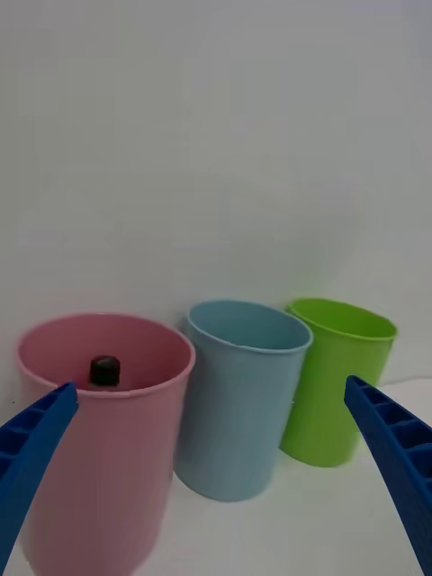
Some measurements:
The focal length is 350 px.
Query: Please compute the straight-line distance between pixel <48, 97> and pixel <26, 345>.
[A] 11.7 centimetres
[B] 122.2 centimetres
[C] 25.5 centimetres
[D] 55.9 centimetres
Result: C
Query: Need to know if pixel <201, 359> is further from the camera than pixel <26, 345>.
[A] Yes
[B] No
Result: A
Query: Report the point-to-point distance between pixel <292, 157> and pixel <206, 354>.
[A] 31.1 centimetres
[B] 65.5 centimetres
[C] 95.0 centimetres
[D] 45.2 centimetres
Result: A
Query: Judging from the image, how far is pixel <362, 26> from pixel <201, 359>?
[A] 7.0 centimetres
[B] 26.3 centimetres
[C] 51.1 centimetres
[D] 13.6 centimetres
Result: C
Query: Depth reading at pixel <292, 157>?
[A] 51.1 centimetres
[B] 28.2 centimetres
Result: A
